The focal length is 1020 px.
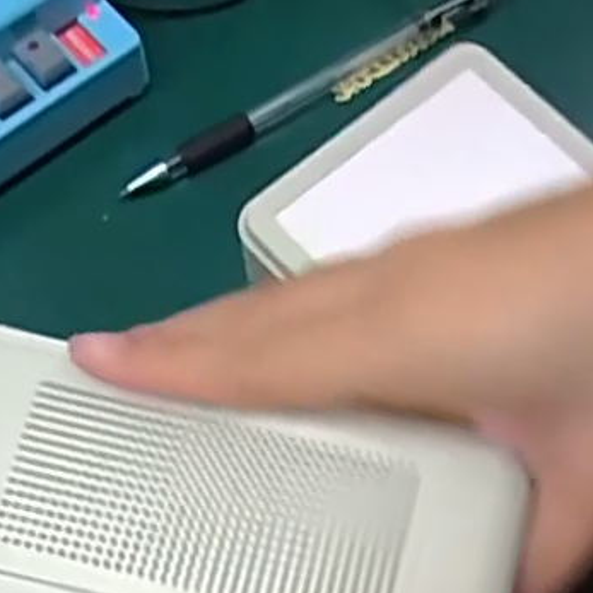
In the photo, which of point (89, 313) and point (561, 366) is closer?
point (561, 366)

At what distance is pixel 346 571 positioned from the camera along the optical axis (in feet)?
0.712

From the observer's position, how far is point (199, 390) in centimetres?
22.4

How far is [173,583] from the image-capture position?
216 mm

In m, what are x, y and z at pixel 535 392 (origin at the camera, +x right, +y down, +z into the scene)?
(0.050, 0.020, 0.210)

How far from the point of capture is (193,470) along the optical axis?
226 millimetres

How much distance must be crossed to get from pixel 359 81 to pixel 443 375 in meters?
0.201

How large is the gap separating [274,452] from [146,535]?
0.109ft

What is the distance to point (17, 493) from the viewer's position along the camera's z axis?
0.738 ft

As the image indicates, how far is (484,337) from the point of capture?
0.209 metres

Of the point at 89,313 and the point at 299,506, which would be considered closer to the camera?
the point at 299,506

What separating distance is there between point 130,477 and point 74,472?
0.013m

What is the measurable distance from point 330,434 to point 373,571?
0.103 ft

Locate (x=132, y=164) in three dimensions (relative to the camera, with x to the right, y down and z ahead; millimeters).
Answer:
(-60, -48, 379)

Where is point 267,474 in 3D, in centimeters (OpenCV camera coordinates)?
(-0.6, 4.0, 22.5)

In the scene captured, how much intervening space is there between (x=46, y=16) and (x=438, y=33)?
14.4cm

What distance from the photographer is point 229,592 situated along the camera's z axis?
0.708 ft

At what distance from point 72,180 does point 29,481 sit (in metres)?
0.165

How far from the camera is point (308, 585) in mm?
216

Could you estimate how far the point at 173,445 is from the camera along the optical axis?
227 mm
